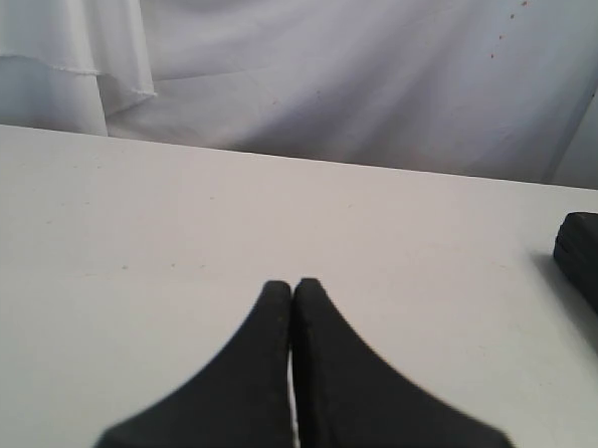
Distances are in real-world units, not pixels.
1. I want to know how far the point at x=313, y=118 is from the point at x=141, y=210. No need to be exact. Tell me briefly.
Looks like 371 millimeters.
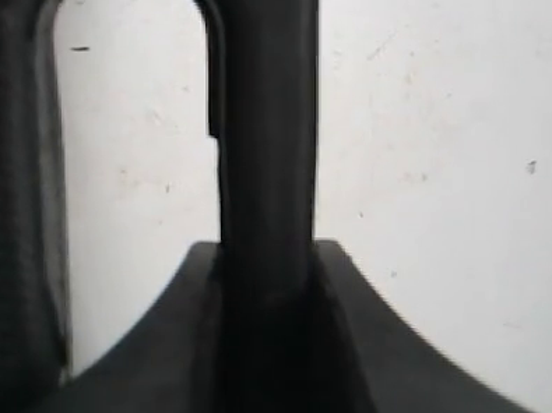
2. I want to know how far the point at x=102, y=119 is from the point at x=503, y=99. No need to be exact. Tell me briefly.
Looks like 132 millimeters.
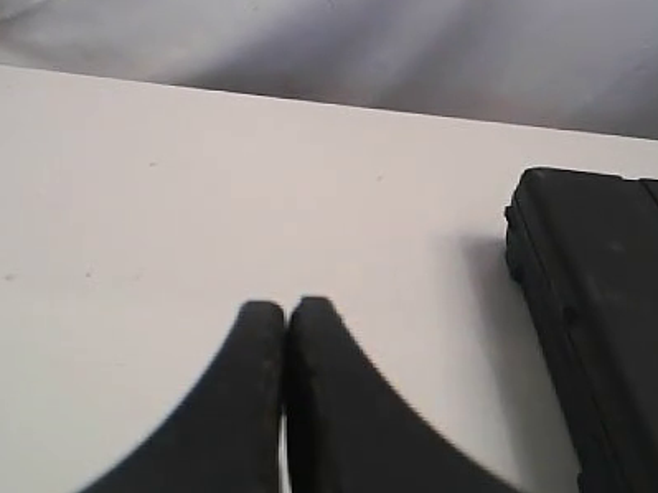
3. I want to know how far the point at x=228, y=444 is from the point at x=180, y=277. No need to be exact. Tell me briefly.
Looks like 381 millimeters.
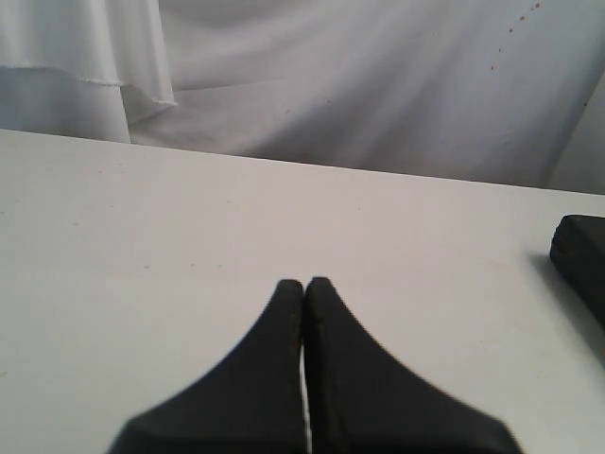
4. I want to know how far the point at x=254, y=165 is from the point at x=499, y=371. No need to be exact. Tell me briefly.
Looks like 411 millimeters.
